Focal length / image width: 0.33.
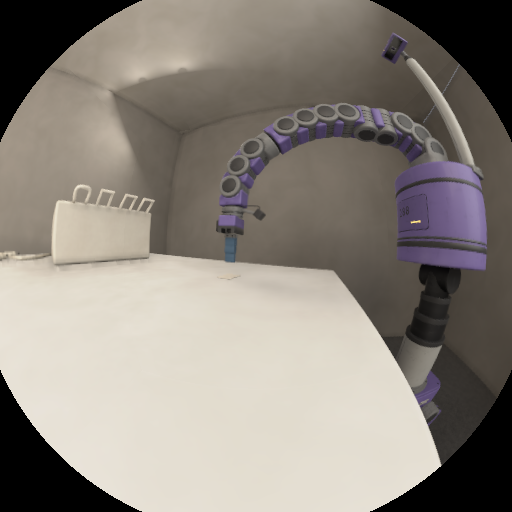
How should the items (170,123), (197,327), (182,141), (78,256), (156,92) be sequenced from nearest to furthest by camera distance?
(197,327), (78,256), (156,92), (170,123), (182,141)

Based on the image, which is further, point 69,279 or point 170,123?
point 170,123

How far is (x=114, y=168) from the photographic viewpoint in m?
1.184

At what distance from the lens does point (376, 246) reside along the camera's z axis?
4.172 feet

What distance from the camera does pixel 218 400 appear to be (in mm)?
80

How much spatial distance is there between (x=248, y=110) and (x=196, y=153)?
0.900 meters

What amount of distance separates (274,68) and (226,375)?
201.6 centimetres

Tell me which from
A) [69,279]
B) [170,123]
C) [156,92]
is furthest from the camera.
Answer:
[170,123]

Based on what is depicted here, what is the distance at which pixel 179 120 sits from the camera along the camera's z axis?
1.638m

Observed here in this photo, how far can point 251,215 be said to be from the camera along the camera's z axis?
167.2 centimetres

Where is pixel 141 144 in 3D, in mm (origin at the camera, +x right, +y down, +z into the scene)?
(-1405, -1369, 1413)

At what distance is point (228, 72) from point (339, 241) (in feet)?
6.581

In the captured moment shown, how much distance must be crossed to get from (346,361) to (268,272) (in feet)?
1.677

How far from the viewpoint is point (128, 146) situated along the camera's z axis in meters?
1.256

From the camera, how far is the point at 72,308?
5.29 inches

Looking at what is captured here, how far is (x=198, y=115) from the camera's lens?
1598 mm

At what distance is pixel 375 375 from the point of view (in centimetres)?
9.1

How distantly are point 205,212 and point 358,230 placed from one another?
163.4 centimetres

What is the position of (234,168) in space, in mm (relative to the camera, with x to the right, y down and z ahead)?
(-62, -253, 440)

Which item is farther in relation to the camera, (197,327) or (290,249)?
(290,249)

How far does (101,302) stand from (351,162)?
190.1 cm

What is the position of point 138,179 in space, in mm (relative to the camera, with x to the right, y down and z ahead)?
(-1399, -911, 1525)

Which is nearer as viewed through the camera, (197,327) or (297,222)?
(197,327)
